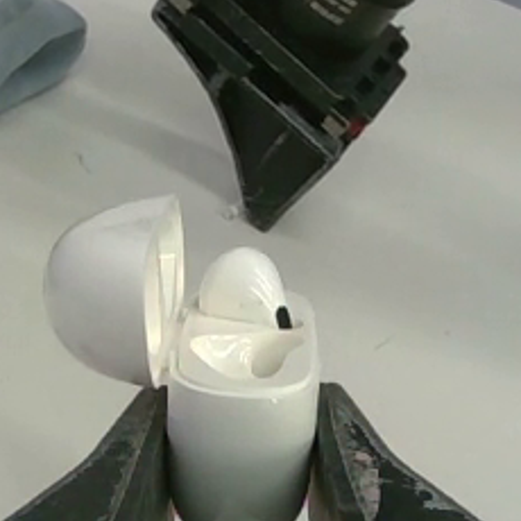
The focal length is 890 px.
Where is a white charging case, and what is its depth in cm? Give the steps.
Location: (238, 379)
Endpoints: (109, 211), (304, 500)
Size in pixels = sqrt((304 - 109)^2 + (500 - 211)^2) = 349 px
True size ≈ 4.8 cm
Distance from the camera = focal length * true size / size in pixels = 890 * 4.8 / 349 = 12.2 cm
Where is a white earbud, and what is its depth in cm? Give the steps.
Location: (238, 284)
Endpoints: (204, 278), (284, 292)
Size in pixels = sqrt((284 - 204)^2 + (292 - 278)^2) = 81 px
True size ≈ 1.2 cm
Distance from the camera = focal length * true size / size in pixels = 890 * 1.2 / 81 = 13.2 cm
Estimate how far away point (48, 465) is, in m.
0.325
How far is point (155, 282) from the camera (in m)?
0.121
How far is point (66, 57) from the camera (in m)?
0.477
